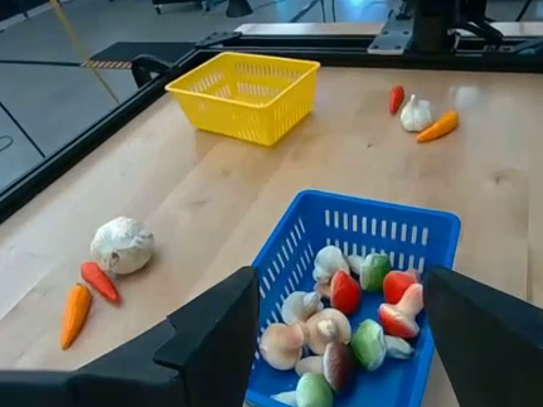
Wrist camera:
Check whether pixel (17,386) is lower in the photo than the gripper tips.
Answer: yes
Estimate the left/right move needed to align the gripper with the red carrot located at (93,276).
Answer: 179 mm to the left
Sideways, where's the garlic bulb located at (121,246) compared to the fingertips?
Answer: 153 mm to the left
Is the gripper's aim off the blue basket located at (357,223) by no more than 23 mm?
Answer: no
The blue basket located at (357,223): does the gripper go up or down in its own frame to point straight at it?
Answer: down
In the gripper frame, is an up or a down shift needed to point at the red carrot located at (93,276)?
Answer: down
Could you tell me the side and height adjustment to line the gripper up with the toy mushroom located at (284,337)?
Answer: 22 mm to the left, then 97 mm down
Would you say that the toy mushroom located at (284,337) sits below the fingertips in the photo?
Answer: yes
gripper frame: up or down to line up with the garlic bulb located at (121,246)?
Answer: down
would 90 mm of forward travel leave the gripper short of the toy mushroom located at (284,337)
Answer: yes
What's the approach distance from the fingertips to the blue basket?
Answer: 177 mm
